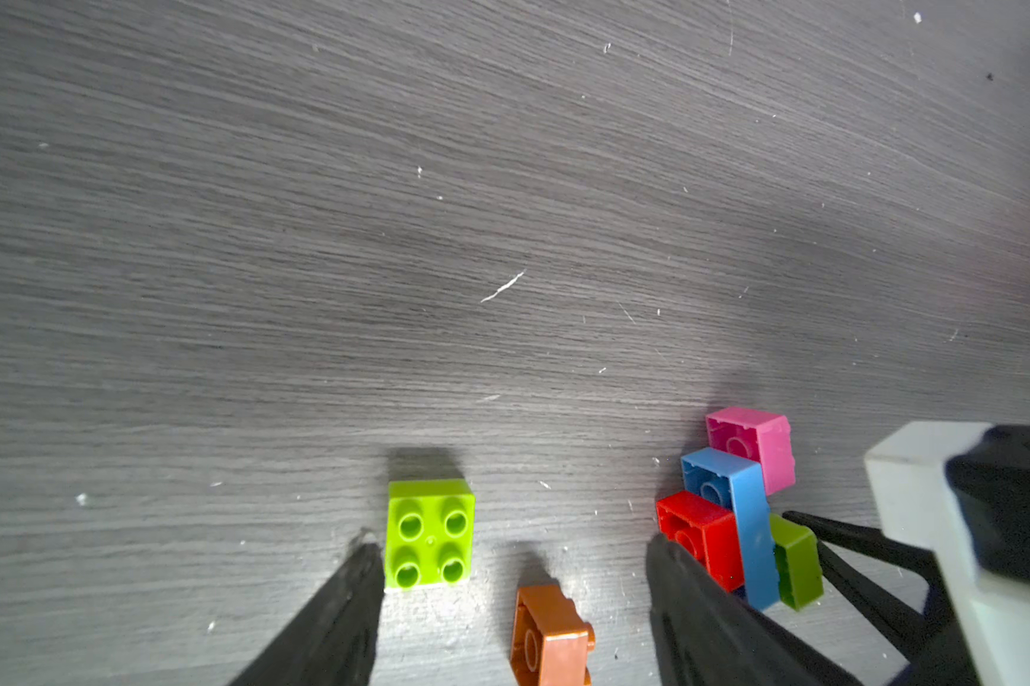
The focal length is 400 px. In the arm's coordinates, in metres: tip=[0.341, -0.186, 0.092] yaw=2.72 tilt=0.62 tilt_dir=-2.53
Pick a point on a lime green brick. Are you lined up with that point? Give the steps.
Lime green brick: at (431, 534)
Where the gripper would land if lowered straight down: (459, 501)
Offset right in the image: about -0.010 m
Offset up in the image: about -0.010 m
Image right, in the arm's axes = (cos(yaw), sin(yaw)) = (cos(2.72), sin(2.72)) = (-0.912, 0.409)
Image up, in the arm's axes = (-sin(yaw), cos(yaw)) = (-0.409, -0.912)
Move = offset right * image right + offset up * image up = -0.010 * (-0.912, 0.409) + (-0.010) * (-0.409, -0.912) = (0.013, 0.005) m
Target = tip + move = (0.341, -0.186) + (0.013, 0.005) = (0.354, -0.181) m
Length of the move = sqrt(0.013^2 + 0.005^2) = 0.014 m
Lined up (within 0.02 m)? 0.014 < 0.02, so yes
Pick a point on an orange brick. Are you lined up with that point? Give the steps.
Orange brick: at (550, 653)
Where the gripper would land if lowered straight down: (459, 501)
Offset right in the image: about 0.031 m
Offset up in the image: about -0.052 m
Image right, in the arm's axes = (cos(yaw), sin(yaw)) = (cos(2.72), sin(2.72)) = (-0.912, 0.409)
Image up, in the arm's axes = (-sin(yaw), cos(yaw)) = (-0.409, -0.912)
Move = offset right * image right + offset up * image up = 0.031 * (-0.912, 0.409) + (-0.052) * (-0.409, -0.912) = (-0.007, 0.060) m
Target = tip + move = (0.341, -0.186) + (-0.007, 0.060) = (0.334, -0.126) m
Length of the move = sqrt((-0.007)^2 + 0.060^2) = 0.060 m
Lined up (within 0.02 m)? 0.060 >= 0.02, so no
